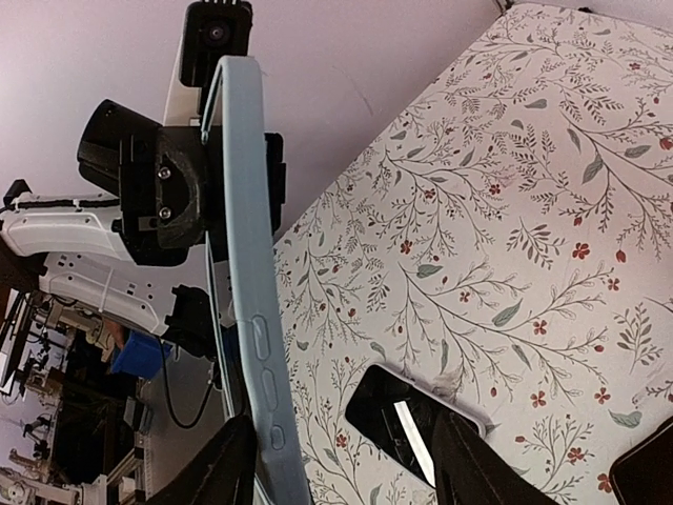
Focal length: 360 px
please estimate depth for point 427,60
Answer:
around 23.1 inches
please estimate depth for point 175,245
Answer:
around 6.9 inches
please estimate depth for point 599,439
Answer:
around 7.6 inches
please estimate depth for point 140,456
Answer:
around 26.4 inches
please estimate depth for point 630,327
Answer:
around 8.4 inches
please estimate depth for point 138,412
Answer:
around 28.4 inches
